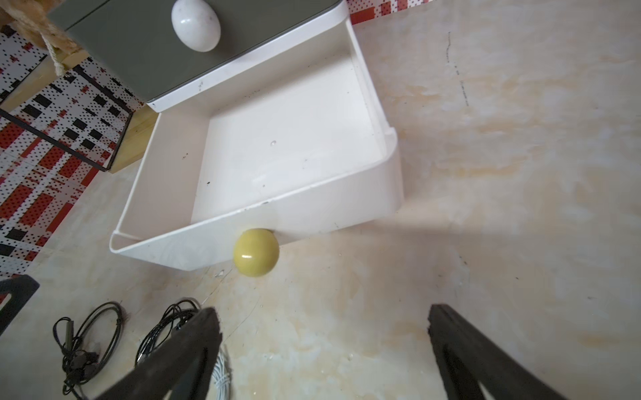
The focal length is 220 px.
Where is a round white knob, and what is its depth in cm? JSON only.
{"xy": [194, 20], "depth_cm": 14.5}
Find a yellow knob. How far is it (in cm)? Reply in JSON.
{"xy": [257, 252], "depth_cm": 13.7}
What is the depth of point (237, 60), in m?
0.184
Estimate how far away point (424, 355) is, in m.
0.171
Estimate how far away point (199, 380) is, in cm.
8.5
